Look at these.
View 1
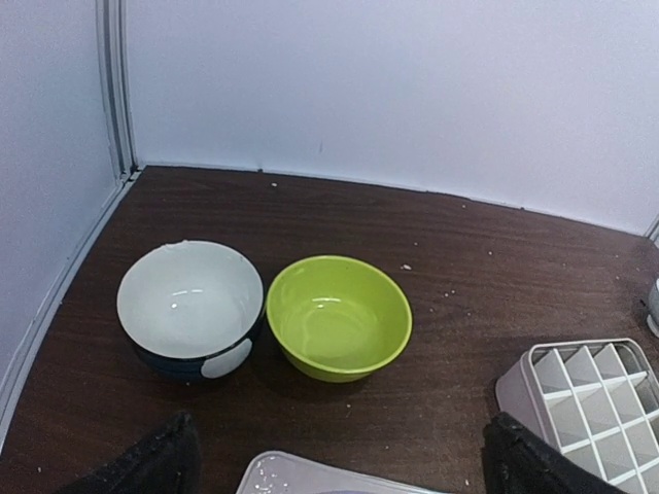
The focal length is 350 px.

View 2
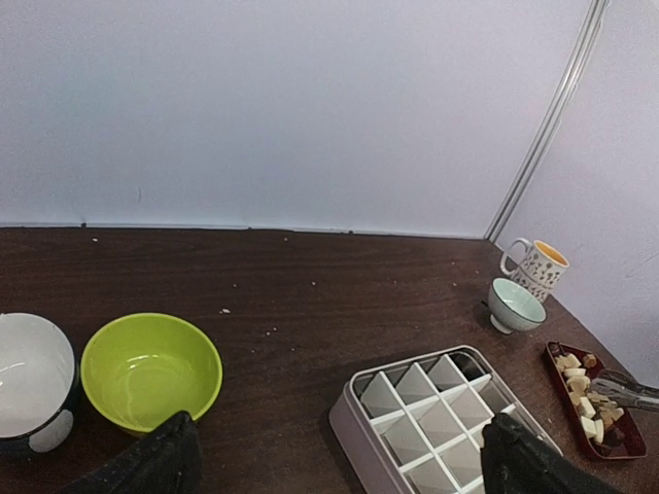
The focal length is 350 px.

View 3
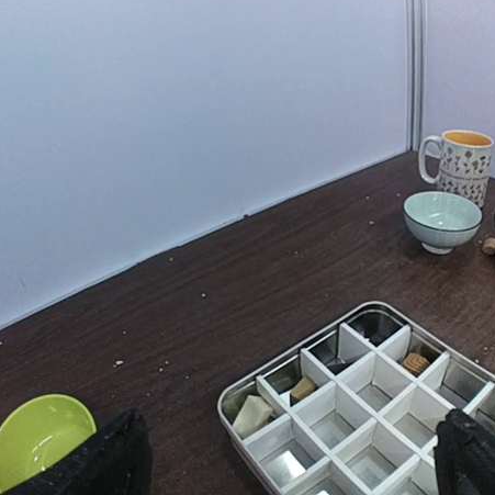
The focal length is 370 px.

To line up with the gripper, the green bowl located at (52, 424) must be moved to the right in this image.
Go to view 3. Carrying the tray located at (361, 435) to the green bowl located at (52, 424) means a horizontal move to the left in the frame.
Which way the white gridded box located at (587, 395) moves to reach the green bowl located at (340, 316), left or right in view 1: left.
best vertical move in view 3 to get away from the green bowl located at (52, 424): up
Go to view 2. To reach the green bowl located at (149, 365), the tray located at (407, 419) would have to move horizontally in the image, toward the left.
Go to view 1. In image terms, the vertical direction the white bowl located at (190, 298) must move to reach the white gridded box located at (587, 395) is down.
